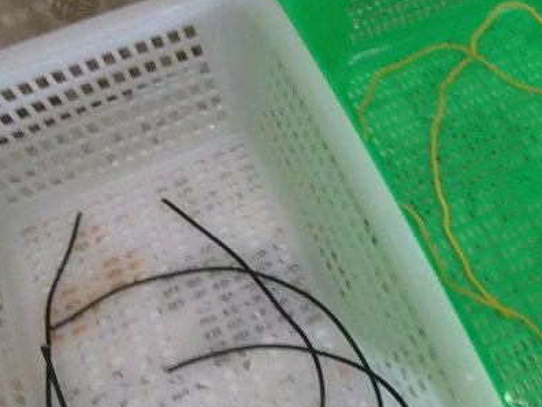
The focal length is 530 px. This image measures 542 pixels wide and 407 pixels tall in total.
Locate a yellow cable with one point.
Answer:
[444,199]

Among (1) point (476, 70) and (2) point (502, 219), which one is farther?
(1) point (476, 70)

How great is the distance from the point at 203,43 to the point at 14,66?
0.11 meters

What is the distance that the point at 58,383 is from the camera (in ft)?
1.11

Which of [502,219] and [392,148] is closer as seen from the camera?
[502,219]

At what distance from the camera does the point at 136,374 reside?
13.41 inches

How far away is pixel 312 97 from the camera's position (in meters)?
0.30

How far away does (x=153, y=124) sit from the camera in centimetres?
38.8

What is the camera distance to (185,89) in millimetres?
377

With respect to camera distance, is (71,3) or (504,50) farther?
(504,50)

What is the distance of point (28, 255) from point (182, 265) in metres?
0.11

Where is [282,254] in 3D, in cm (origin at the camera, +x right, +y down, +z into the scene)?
(0.9, 3.5, 36.4)

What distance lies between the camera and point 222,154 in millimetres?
407

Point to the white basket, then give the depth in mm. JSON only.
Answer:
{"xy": [237, 43], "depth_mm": 349}

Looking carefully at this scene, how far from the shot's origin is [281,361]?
0.33 meters

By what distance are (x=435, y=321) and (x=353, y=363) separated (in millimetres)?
91

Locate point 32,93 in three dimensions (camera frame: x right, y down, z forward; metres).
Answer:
(-0.143, -0.065, 0.346)

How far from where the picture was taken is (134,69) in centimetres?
35.9

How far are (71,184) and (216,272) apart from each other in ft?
0.40
